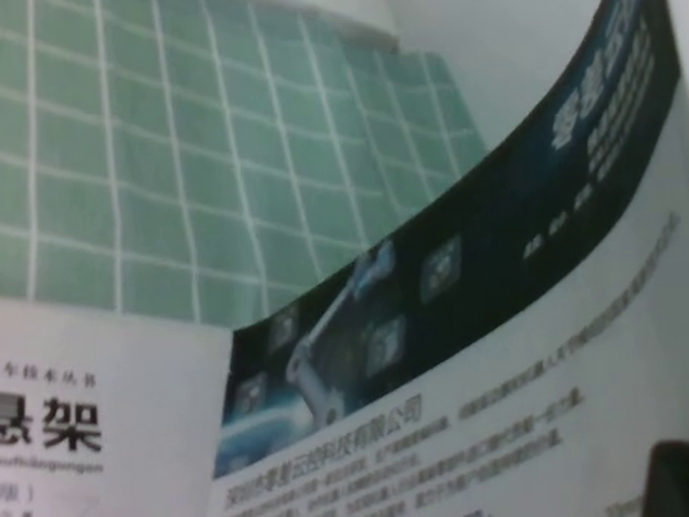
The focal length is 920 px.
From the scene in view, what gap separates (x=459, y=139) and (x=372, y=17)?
0.126m

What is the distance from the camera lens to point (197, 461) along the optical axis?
0.373 metres

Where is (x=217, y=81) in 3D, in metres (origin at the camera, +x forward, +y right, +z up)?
(0.556, -0.077, 0.107)

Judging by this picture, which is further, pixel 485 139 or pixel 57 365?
pixel 485 139

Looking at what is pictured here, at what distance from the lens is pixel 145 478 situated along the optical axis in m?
0.356

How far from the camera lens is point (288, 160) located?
54.5cm

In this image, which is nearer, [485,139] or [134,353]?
[134,353]

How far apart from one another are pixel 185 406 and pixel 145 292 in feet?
0.216

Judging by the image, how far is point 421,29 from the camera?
2.389ft

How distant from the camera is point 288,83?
23.38 inches

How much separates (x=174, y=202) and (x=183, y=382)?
11.4 centimetres

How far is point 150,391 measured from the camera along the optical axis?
38.5 cm

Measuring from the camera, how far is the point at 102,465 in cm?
35.0

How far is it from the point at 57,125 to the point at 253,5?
21.4cm

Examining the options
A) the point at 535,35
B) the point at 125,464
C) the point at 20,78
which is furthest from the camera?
the point at 535,35

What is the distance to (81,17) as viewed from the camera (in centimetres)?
52.9

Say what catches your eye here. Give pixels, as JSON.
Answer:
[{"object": "book", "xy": [517, 375]}]

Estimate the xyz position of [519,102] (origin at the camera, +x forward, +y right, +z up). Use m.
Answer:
(0.650, 0.123, 0.110)
